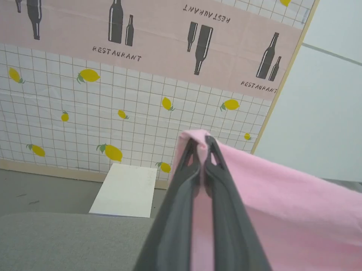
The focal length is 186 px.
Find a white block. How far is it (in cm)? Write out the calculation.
Location: (124, 191)
Opposite edges: (100, 187), (153, 194)
Size in the image = sqrt((153 - 100)^2 + (194 - 187)^2) = 53 px
Physical size: about 22.1 cm
Depth = focal length * physical size / size in the image = 186 * 22.1 / 53 = 77.6 cm
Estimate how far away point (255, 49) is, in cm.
73.0
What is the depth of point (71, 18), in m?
0.613
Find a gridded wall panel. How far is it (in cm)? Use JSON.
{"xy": [68, 97], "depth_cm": 73.9}
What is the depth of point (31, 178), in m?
0.874
